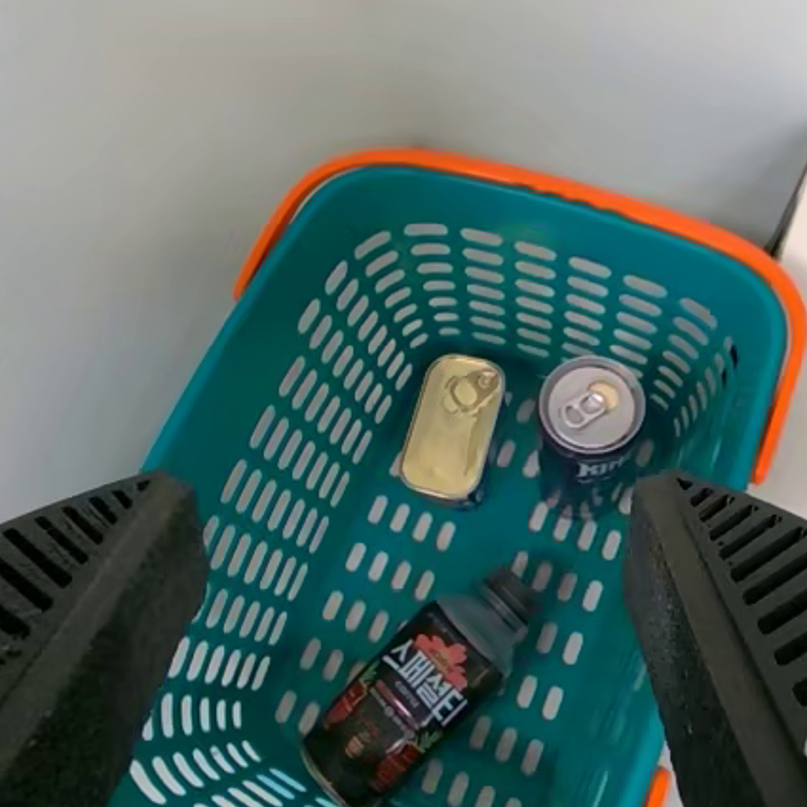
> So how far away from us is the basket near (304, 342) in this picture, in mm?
427
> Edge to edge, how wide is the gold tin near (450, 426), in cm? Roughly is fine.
6
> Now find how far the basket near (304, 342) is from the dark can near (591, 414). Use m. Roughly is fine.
0.17
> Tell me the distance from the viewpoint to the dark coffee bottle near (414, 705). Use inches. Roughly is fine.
17
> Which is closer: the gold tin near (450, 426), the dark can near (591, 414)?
dark can
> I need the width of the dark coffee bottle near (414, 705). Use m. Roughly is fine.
0.06
